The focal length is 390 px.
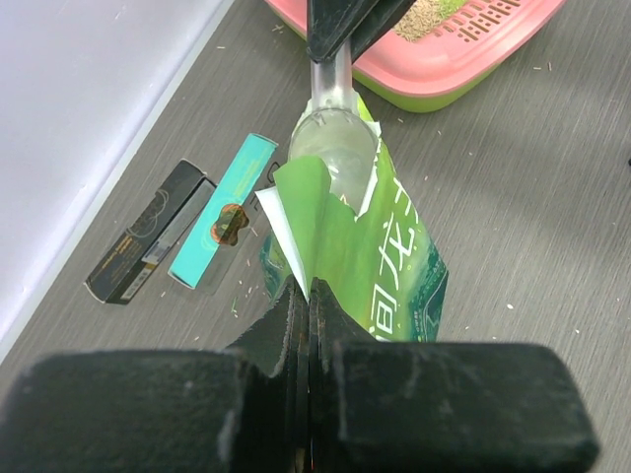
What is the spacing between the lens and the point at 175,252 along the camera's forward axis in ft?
1.585

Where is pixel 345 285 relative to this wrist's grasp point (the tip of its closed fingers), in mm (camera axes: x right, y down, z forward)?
(18, 5, 41)

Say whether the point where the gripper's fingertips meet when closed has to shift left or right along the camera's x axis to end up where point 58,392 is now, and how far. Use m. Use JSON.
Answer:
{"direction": "left", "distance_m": 0.018}

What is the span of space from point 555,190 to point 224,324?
0.391m

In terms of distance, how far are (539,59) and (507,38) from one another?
11.5cm

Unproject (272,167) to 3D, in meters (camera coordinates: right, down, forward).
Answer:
(-0.051, -0.083, 0.451)

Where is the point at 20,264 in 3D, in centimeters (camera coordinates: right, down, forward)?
(-39.7, 3.5, 51.3)

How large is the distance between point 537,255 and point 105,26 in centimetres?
56.9

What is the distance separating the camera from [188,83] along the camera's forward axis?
55.6cm

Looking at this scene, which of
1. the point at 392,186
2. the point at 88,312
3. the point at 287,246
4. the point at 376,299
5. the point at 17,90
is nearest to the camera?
the point at 287,246

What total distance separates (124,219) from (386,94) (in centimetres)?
37.2

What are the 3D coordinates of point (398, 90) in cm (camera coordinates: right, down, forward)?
(8.2, -14.8, 38.6)

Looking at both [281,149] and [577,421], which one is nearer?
[577,421]

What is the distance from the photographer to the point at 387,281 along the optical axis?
234mm

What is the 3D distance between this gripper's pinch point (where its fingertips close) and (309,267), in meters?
0.013

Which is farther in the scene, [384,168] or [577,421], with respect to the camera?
[384,168]

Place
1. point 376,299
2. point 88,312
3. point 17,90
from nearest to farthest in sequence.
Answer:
point 376,299, point 17,90, point 88,312

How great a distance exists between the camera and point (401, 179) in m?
0.446

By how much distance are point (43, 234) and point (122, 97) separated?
21.7cm

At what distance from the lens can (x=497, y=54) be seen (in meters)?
0.370

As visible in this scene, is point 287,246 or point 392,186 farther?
point 392,186

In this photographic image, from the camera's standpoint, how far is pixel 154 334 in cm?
46.1

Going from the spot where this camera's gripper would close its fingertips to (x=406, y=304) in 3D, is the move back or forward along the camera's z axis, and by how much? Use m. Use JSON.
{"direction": "forward", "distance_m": 0.108}

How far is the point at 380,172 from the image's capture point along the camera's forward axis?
0.226m

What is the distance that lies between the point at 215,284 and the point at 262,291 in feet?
0.184

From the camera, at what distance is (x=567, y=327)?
369 millimetres

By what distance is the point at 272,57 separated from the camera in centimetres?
53.6
